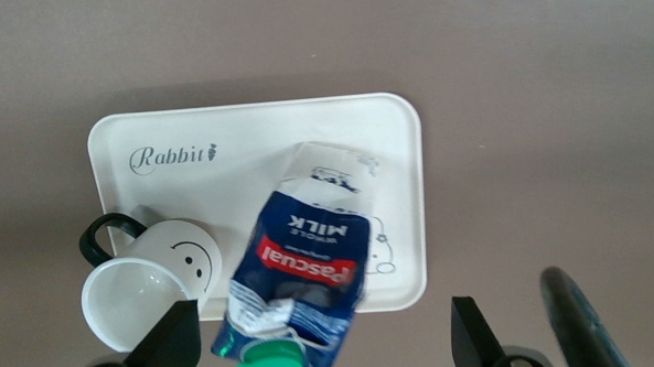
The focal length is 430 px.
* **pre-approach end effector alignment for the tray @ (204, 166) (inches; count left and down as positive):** (5.0, -0.6)
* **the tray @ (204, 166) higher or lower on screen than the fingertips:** higher
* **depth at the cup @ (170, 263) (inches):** 13.7
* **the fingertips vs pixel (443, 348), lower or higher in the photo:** higher
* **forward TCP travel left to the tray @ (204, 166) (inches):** 9.7
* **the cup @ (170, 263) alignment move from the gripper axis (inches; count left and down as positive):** (5.4, 2.2)
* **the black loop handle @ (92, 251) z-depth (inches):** 13.7
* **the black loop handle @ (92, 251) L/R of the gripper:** left
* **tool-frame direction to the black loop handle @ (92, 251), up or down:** down
